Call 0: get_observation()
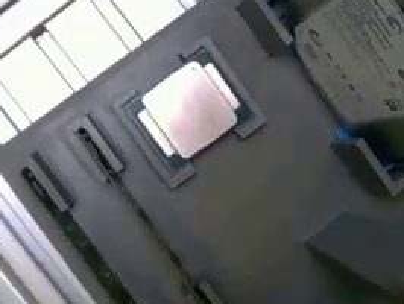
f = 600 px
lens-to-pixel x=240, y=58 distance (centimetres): 34.0
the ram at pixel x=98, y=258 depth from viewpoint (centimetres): 32.6
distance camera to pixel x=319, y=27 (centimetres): 29.0
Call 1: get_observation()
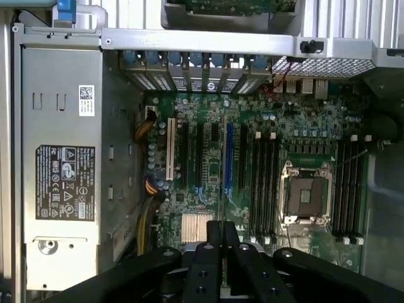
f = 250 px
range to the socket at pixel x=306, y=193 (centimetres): 35.7
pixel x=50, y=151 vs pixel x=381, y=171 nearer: pixel x=50, y=151
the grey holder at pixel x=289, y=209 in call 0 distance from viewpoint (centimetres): 34.5
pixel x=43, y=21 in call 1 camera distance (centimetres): 36.1
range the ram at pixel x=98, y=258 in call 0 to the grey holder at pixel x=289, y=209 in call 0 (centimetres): 11.1
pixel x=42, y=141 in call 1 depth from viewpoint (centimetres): 20.6
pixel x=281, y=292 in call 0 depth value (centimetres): 34.5
